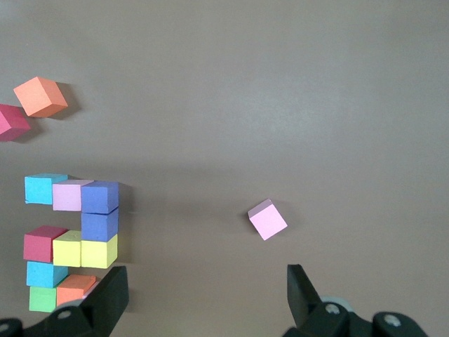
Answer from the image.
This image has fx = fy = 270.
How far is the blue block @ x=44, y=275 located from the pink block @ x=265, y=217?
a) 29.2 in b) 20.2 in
b)
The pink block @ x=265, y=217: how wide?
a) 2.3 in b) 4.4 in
a)
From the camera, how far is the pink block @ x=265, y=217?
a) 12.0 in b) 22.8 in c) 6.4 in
b)
